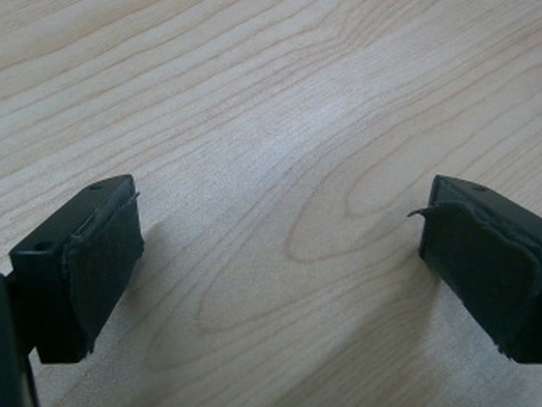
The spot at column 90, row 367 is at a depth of 3.4 in.
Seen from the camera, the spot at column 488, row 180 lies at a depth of 4.5 in.
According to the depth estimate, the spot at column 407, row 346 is 3.6 in from the camera.
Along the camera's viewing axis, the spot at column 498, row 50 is 5.5 in out.
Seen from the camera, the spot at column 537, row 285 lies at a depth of 2.4 in.
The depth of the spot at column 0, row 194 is 4.1 in.
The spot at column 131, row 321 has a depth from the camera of 3.6 in.
